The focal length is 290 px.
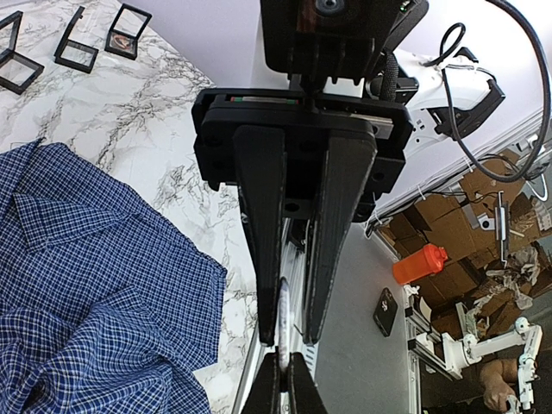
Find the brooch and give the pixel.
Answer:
[282,332]

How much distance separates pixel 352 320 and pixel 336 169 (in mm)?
535

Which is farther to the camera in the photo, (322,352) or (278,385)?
(322,352)

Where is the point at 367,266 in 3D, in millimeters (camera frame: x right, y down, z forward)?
(228, 144, 740)

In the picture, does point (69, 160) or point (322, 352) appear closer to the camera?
point (69, 160)

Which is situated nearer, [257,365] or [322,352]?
[257,365]

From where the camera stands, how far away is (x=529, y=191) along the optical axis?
6.537 feet

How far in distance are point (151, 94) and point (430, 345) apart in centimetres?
104.2

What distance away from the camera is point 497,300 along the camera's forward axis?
2595 mm

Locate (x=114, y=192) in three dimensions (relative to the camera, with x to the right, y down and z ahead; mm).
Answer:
(-208, -24, 320)

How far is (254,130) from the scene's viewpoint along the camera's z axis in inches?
4.58

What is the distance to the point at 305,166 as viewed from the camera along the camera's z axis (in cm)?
13.9

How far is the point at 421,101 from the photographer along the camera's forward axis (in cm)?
27.3

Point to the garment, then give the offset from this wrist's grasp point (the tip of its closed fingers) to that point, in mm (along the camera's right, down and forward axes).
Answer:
(78, 285), offset (-209, 22, 151)

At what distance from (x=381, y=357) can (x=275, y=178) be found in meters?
0.63

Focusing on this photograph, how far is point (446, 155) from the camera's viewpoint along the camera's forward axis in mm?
688

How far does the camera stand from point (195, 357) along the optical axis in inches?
11.40

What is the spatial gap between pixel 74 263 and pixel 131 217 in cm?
9.6

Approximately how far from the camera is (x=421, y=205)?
2098mm
